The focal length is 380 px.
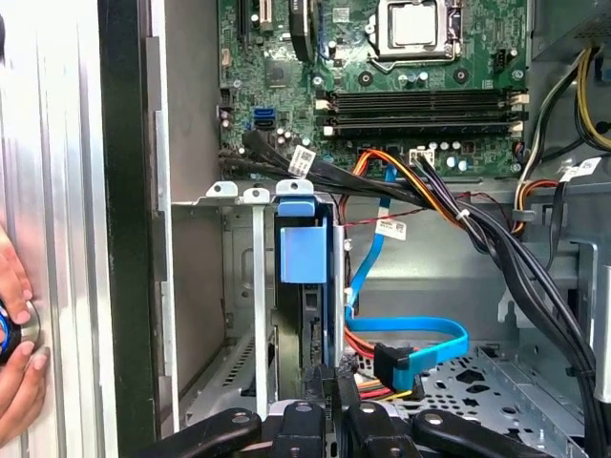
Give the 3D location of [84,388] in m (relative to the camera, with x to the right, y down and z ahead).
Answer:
(-0.213, 0.150, 0.363)

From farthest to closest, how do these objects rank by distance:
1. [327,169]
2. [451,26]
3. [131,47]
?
[451,26] > [327,169] > [131,47]

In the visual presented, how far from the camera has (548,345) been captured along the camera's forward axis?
10.69 inches

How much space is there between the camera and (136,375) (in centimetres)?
16.8

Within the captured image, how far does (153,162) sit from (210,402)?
13.4 centimetres

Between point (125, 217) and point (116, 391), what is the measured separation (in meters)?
0.079

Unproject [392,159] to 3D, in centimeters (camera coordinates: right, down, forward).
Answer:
(6.2, -5.2, 26.4)

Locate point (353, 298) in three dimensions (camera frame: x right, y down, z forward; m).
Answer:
(0.035, 0.045, 0.265)

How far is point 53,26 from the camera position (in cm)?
33.9

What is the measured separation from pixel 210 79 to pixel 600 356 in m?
0.299

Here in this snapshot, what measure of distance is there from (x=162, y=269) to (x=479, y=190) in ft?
0.835

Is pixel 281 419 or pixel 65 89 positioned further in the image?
pixel 65 89

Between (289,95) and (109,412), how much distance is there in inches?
13.45

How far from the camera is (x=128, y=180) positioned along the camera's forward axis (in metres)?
0.162

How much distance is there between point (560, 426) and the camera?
0.697ft

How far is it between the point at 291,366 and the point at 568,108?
0.956 ft

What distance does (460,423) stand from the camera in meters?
0.100

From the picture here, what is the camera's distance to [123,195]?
0.533 ft

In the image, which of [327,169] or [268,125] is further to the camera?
[268,125]

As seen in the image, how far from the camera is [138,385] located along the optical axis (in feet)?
0.553

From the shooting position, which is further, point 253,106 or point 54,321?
point 54,321

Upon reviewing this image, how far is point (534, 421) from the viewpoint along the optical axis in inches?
8.61

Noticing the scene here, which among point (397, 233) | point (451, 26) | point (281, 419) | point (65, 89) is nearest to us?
point (281, 419)
